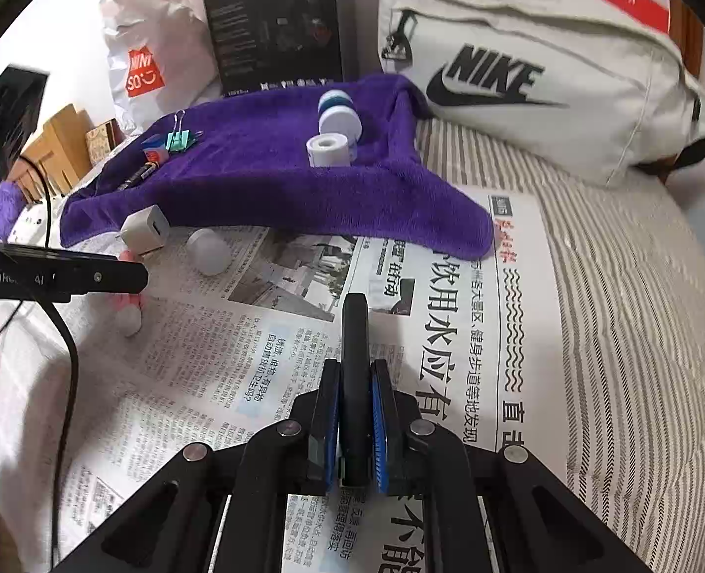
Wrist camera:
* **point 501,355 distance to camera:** 5 inches
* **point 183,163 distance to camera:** 11 inches
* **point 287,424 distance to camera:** 3 inches
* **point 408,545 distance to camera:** 3 inches
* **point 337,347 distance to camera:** 5 inches
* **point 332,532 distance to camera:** 3 inches
